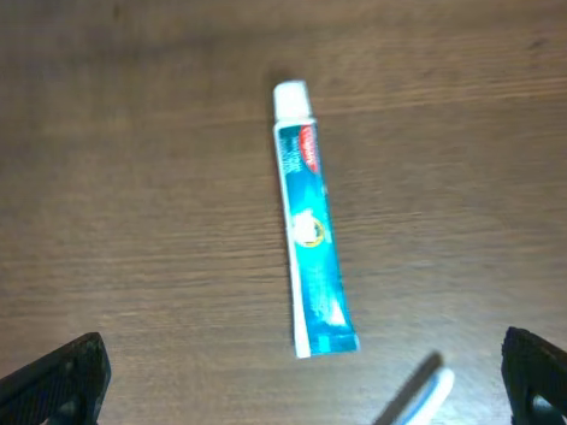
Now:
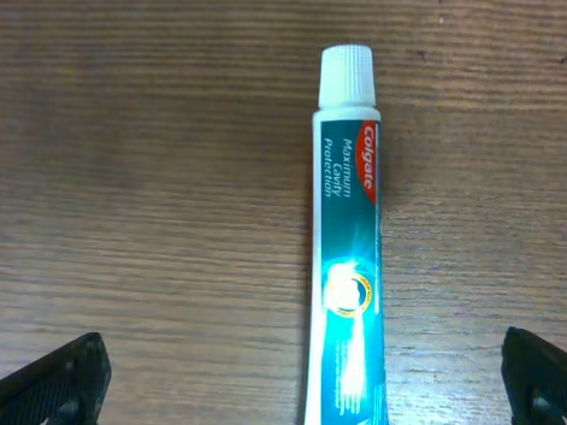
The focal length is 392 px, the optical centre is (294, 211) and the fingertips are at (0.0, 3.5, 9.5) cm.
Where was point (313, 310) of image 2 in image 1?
[289, 247]
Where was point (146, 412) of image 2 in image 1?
[190, 336]
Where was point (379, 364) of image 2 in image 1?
[337, 278]
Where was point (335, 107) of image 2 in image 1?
[286, 119]
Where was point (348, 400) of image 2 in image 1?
[320, 304]
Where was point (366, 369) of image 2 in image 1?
[328, 281]
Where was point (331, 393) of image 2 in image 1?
[308, 300]
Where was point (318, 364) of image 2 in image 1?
[297, 281]
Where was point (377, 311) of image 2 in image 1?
[330, 241]
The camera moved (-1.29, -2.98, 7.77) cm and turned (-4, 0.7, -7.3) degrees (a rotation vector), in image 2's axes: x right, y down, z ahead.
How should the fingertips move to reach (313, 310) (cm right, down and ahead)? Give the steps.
Match in image 1: (289, 247)
Lens distortion: small
Corrected for the turn = (289, 247) rotated by (4, -0.7, 7.3) degrees = (281, 218)
Parallax in y = 218 - 310 = -92 px
Pixels from centre = 218 - 211 = 7 px
Depth = (focal length · move down - pixels from centre · move ahead) / parallax = (392 · (-2.98) - 7 · 7.77) / (-92) = (-1168.16 - 54.39) / (-92) = -1222.55 / (-92) = 13.3 cm
Right of the camera = (x - centre x) · depth / focal length = (313 - 294) · 13.3 / 392 = 0.6 cm
Down from the camera = (y - centre y) · depth / focal length = (310 - 211) · 13.3 / 392 = 3.4 cm
From the fingertips = (right, down, depth) - fingertips = (0.6, 3.4, 13.3) - (0.0, 3.5, 9.5) = (0.6, -0.1, 3.8) cm
If I closed now, would that point be between the fingertips? no
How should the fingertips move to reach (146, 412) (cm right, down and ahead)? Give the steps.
Match in image 1: (190, 336)
Lens distortion: small
Corrected for the turn = (190, 336) rotated by (4, -0.7, 7.3) degrees = (174, 293)
Parallax in y = 293 - 412 = -119 px
Pixels from centre = 293 - 211 = 82 px
Depth = (focal length · move down - pixels from centre · move ahead) / parallax = (392 · (-2.98) - 82 · 7.77) / (-119) = (-1168.16 - 637.14) / (-119) = -1805.3 / (-119) = 15.2 cm
Right of the camera = (x - centre x) · depth / focal length = (146 - 294) · 15.2 / 392 = -5.7 cm
Down from the camera = (y - centre y) · depth / focal length = (412 - 211) · 15.2 / 392 = 7.8 cm
From the fingertips = (right, down, depth) - fingertips = (-5.7, 7.8, 15.2) - (0.0, 3.5, 9.5) = (-5.7, 4.3, 5.7) cm
If I closed now, would that point be between the fingertips? no
